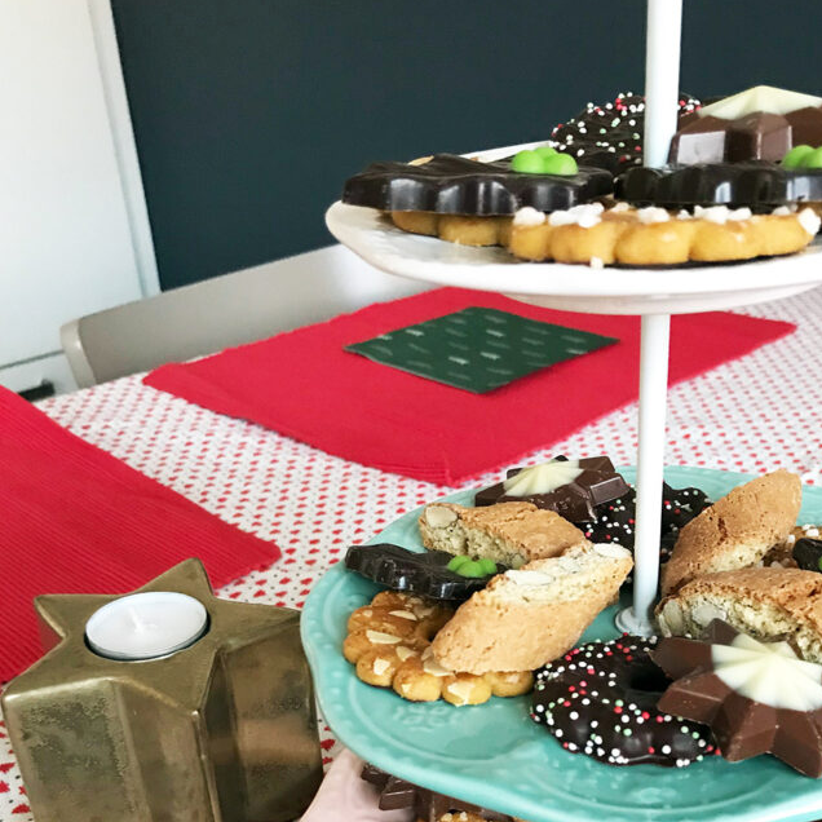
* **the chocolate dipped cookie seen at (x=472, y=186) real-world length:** 7.2 centimeters
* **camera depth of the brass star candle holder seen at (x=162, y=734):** 56.6 centimeters
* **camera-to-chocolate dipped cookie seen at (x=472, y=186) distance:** 45.4 centimeters
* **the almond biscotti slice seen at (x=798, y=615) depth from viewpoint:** 49.7 centimeters
